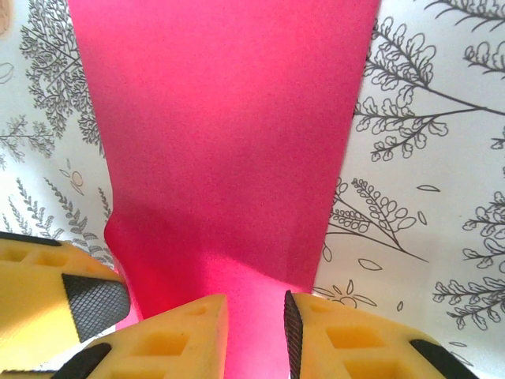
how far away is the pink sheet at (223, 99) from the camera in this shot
Roughly 9.8 cm from the viewpoint.
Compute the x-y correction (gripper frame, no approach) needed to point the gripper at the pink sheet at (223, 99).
It's 1.1 cm left and 5.6 cm up in the gripper's frame.
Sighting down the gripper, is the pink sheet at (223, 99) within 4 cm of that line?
No.
